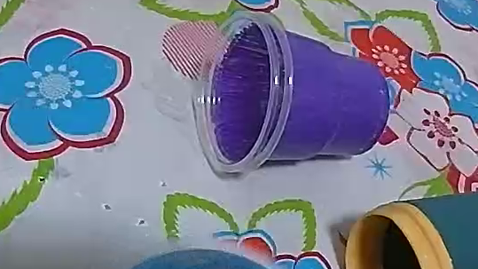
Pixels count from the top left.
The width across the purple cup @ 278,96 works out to 6.5 cm.
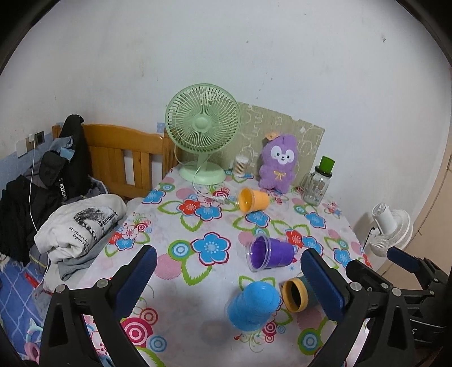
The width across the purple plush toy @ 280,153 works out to 12.4 cm.
